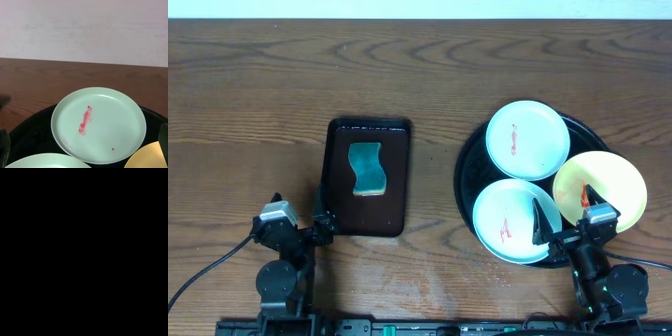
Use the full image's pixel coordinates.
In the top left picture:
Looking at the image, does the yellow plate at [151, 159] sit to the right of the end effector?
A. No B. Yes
B
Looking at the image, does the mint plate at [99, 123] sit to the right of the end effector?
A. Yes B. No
A
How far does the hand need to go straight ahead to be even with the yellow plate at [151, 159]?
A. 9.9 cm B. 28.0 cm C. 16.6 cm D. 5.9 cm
A
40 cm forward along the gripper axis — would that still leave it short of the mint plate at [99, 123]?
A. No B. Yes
A
